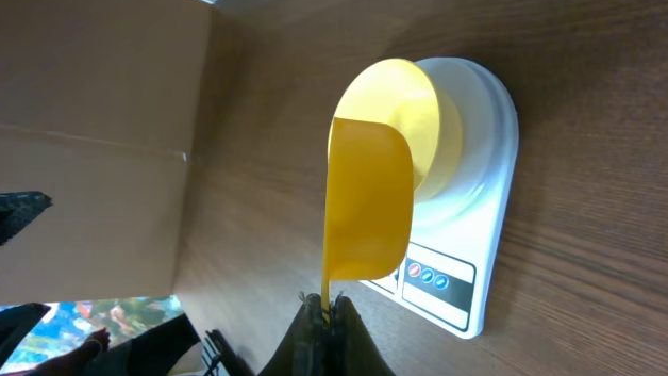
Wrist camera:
* **the white scale at pixel (480, 208) camera distance:** 26 centimetres
* **farther from lens, the yellow scoop at pixel (366, 202) or the pale yellow bowl at pixel (414, 101):** the pale yellow bowl
* **sensor-to-pixel (226, 190) distance:** 73 centimetres
* **pixel (421, 145) depth estimate:** 29 centimetres
* **straight-line distance the pale yellow bowl at pixel (414, 101) to pixel (396, 352):** 24 centimetres
